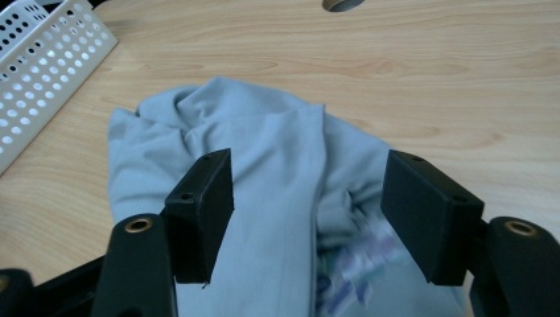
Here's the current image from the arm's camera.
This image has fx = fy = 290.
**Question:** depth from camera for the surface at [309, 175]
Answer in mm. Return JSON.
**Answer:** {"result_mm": 184}

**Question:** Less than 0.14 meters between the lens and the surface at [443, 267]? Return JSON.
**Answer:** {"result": true}

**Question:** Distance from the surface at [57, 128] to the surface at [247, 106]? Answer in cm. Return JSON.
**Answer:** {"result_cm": 30.9}

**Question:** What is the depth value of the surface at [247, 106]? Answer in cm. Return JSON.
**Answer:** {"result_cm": 21.3}

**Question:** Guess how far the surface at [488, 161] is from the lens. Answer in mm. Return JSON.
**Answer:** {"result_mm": 170}

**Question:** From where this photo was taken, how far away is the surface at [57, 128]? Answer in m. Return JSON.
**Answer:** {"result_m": 0.371}

